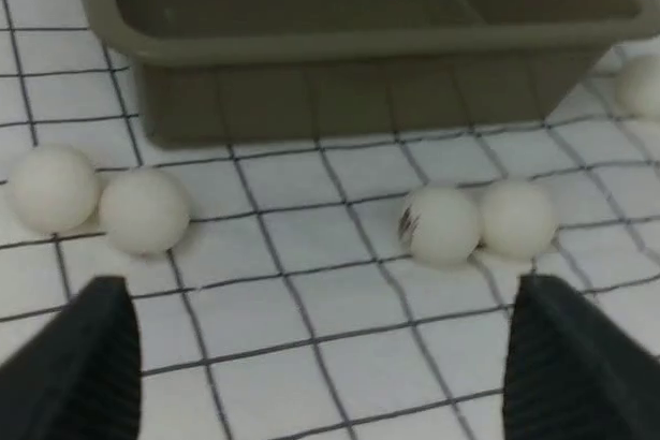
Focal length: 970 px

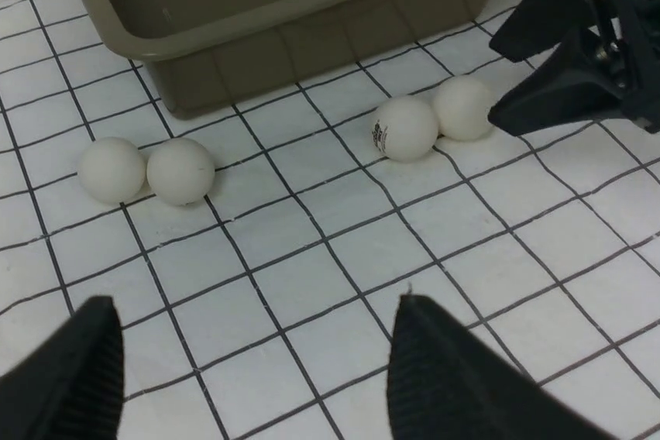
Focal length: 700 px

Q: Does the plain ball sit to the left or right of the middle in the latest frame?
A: Left
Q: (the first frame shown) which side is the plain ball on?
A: Left
